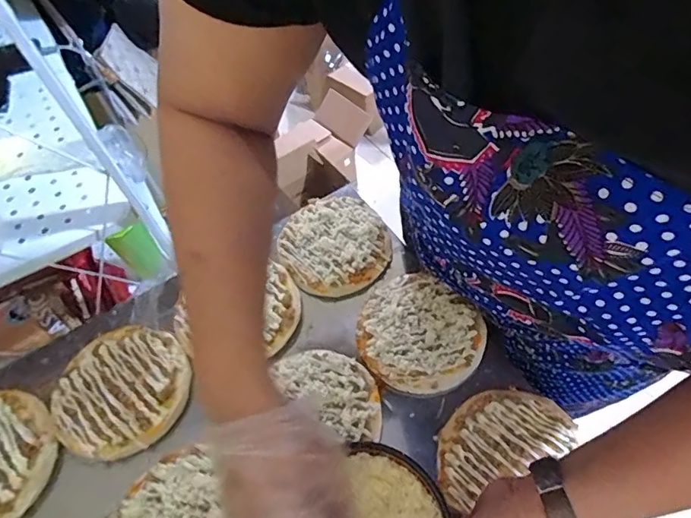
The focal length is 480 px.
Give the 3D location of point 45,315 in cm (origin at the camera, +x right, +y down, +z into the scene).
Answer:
(-43.0, 8.2, 73.3)

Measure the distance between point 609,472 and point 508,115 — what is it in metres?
0.25

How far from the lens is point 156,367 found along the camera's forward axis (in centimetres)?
57.0

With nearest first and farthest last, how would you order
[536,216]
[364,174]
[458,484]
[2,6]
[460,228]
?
[536,216] → [460,228] → [2,6] → [458,484] → [364,174]

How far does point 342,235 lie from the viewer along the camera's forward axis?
640 millimetres

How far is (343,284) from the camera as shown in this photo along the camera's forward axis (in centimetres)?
61.3

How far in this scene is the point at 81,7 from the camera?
87.7 cm

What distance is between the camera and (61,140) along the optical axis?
667 millimetres

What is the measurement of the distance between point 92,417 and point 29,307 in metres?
0.28

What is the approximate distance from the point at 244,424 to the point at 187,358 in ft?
1.03

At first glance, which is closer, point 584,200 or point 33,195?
point 584,200

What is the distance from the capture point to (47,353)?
2.095 ft

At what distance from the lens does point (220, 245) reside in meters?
0.34

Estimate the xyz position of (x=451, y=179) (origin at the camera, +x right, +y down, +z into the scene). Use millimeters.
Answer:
(50, -37, 222)

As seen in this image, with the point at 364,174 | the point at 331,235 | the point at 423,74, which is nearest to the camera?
the point at 423,74

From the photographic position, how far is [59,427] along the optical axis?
0.56m

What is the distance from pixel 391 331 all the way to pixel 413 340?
0.03 metres

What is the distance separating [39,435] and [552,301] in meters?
0.55

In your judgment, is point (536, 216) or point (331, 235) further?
point (331, 235)

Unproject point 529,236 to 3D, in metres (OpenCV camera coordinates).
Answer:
(0.087, -0.011, 0.218)

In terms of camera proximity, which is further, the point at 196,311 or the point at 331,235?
the point at 331,235

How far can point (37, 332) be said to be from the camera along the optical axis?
2.358 ft

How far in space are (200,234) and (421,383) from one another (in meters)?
0.31
